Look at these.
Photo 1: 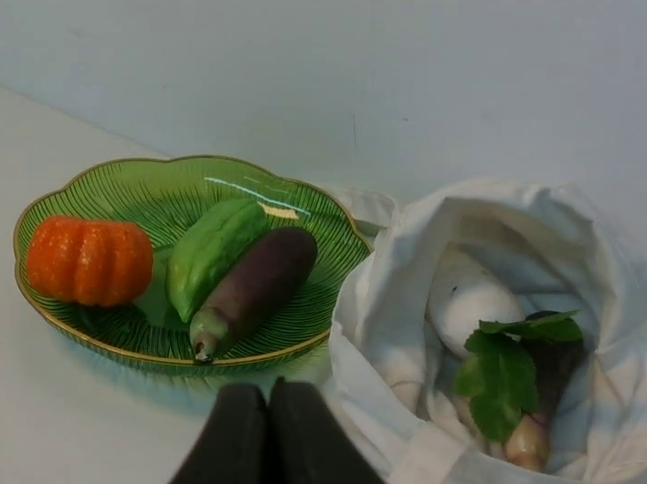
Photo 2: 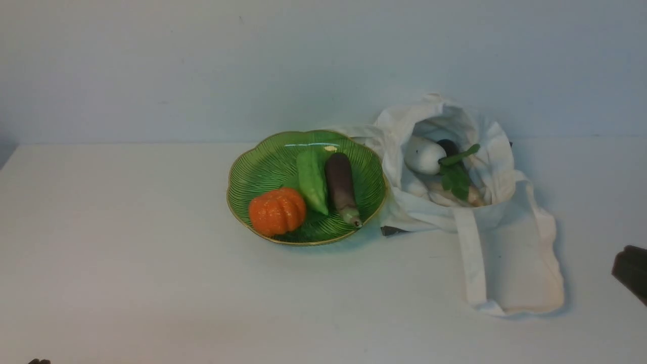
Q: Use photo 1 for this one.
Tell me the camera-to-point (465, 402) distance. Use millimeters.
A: 465 mm
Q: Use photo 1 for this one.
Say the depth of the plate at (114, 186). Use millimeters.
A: 544 mm
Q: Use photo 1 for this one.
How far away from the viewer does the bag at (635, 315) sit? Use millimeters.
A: 491 mm
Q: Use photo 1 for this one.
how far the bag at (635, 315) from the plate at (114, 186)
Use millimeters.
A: 327 mm
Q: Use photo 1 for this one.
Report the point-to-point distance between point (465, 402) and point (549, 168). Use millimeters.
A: 170 mm
